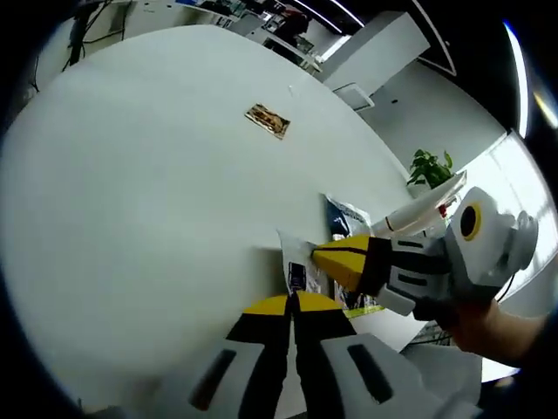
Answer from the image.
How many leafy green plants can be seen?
One

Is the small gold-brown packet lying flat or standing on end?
Lying flat

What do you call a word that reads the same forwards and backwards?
A palindrome

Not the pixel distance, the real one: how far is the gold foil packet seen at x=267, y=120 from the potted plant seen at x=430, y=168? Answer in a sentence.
Between the gold foil packet seen at x=267, y=120 and the potted plant seen at x=430, y=168, the distance is 94.3cm.

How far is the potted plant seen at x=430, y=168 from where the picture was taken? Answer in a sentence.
Looking through the camera, the potted plant seen at x=430, y=168 is about 73.1cm away.

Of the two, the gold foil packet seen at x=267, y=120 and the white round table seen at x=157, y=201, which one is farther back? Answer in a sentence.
Between the gold foil packet seen at x=267, y=120 and the white round table seen at x=157, y=201, the one lying at greater depth is the gold foil packet.

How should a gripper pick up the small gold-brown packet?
Pinch it gently by its edges

